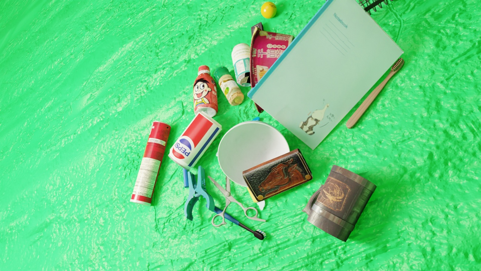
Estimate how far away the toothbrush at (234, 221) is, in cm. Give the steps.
Edges: (214, 209), (264, 237)
Real size across the view ≈ 12.1 cm
Size in pixels = √((264 − 214)² + (237 − 209)²) = 57 px
Focal length ≈ 340 px
Distance from the camera = focal length × real size / size in pixels = 340 × 12.1 / 57 = 72.2 cm
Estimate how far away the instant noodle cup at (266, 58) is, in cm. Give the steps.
Edges: (292, 35), (251, 86)
Real size across the view ≈ 13.7 cm
Size in pixels = √((292 − 251)² + (86 − 35)²) = 65 px
Distance from the camera = focal length × real size / size in pixels = 340 × 13.7 / 65 = 71.7 cm
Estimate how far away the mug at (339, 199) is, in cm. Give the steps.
Edges: (355, 173), (323, 230)
Real size across the view ≈ 11.7 cm
Size in pixels = √((355 − 323)² + (230 − 173)²) = 65 px
Distance from the camera = focal length × real size / size in pixels = 340 × 11.7 / 65 = 61.2 cm
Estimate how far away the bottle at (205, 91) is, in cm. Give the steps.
Edges: (206, 65), (208, 116)
Real size across the view ≈ 12.8 cm
Size in pixels = √((208 − 206)² + (116 − 65)²) = 51 px
Distance from the camera = focal length × real size / size in pixels = 340 × 12.8 / 51 = 85.3 cm
